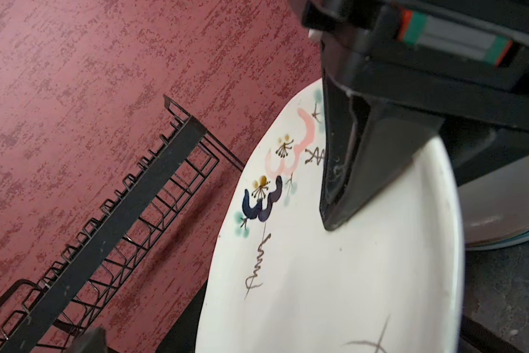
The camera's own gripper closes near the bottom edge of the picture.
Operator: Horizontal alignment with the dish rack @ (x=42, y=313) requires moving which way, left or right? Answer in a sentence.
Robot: Relative to my fingers, the dish rack @ (x=42, y=313) is on my left.
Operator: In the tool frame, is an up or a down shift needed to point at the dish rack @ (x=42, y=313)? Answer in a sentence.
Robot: To aim directly at the dish rack @ (x=42, y=313), the end effector must shift, in its own frame, down.
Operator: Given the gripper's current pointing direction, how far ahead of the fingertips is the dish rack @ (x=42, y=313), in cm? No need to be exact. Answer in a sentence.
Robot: Moving straight along its axis, the tool tip reaches the level of the dish rack @ (x=42, y=313) after 11 centimetres.
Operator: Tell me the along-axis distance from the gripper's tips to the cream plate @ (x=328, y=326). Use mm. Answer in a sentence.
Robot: The gripper's remaining advance to be level with the cream plate @ (x=328, y=326) is 25 millimetres.
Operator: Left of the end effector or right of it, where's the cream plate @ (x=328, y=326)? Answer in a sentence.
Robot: Relative to the gripper, the cream plate @ (x=328, y=326) is on the right.
